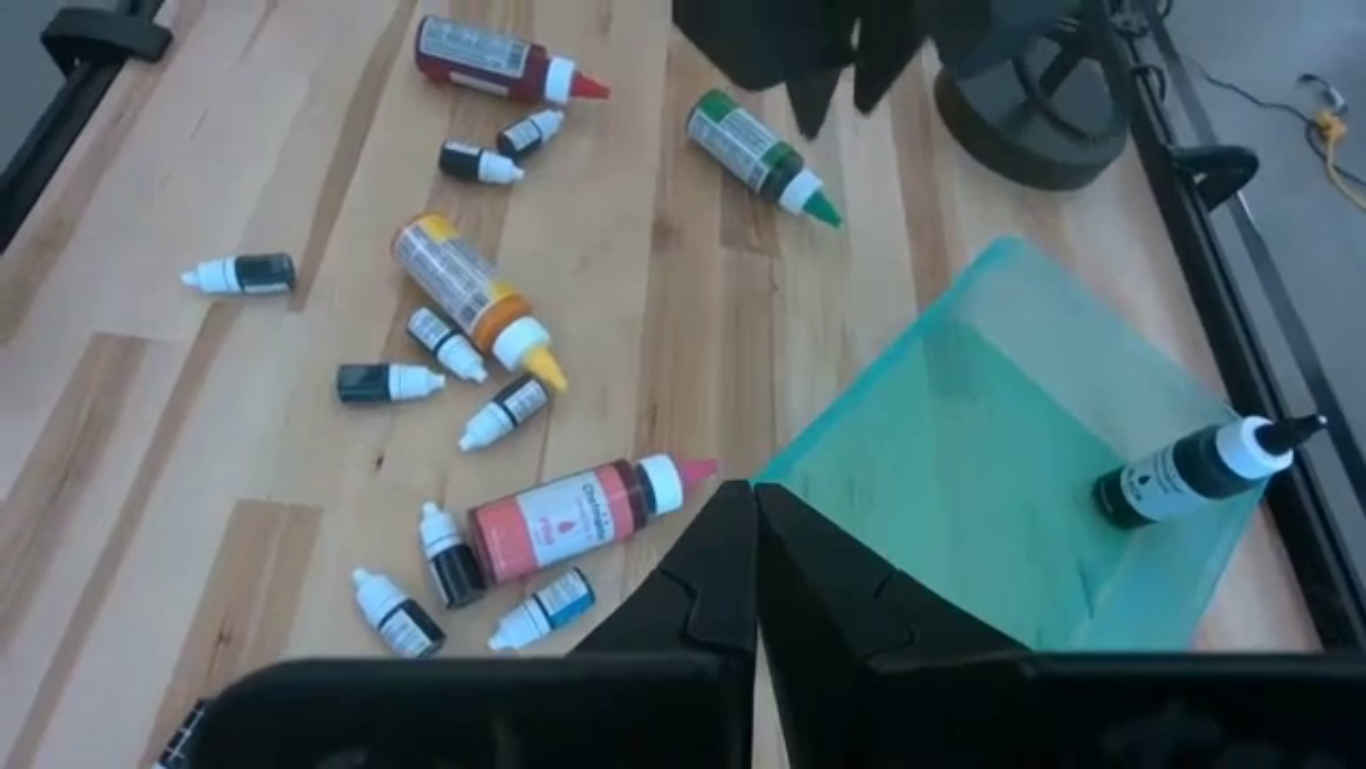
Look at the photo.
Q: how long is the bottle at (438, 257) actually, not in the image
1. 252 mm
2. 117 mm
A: 2
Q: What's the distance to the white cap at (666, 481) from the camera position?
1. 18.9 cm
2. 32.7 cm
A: 2
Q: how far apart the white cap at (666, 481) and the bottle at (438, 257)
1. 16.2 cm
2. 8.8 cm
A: 1
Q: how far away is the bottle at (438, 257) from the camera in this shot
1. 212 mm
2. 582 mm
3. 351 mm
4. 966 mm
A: 3
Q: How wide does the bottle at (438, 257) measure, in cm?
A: 3.2 cm
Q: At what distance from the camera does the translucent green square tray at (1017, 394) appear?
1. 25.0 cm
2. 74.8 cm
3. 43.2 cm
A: 3
